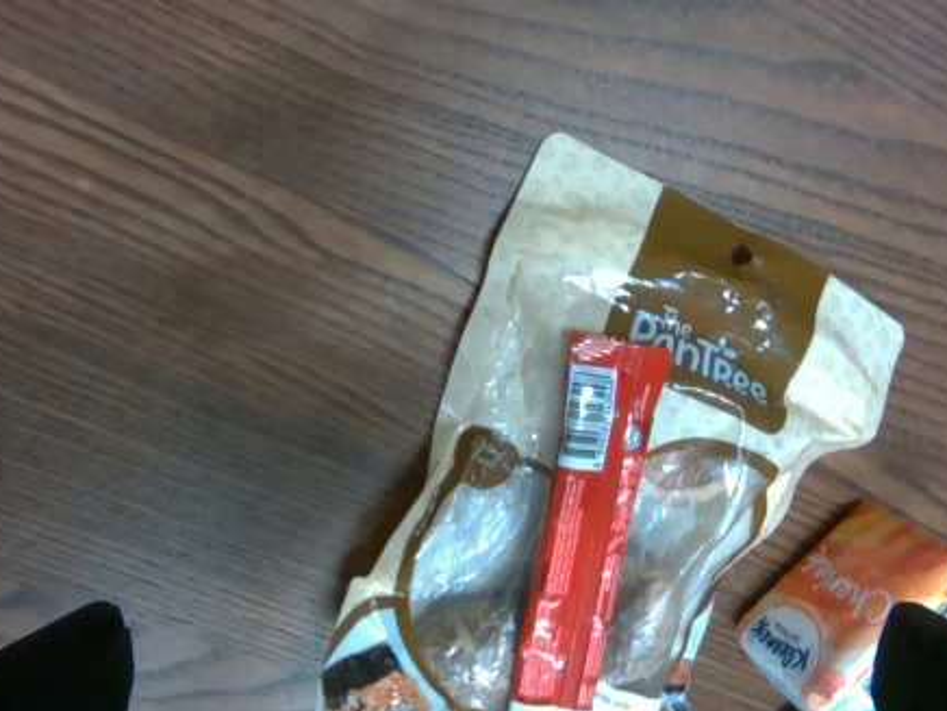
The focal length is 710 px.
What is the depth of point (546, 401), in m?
0.23
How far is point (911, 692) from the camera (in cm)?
7.9
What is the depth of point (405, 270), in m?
0.24
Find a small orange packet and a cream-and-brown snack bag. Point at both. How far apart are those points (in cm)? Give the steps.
Small orange packet: at (876, 564), depth ≈ 25.1 cm
Cream-and-brown snack bag: at (622, 262), depth ≈ 23.0 cm
Gap across the image ≈ 14.1 cm
Depth gap = 25.1 - 23.0 = 2.1 cm
Straight-line distance = √(gap across the image² + depth gap²) = √(14.1² + 2.1²) = 14.3 cm
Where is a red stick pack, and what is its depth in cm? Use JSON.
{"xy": [567, 707], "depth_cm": 23.9}
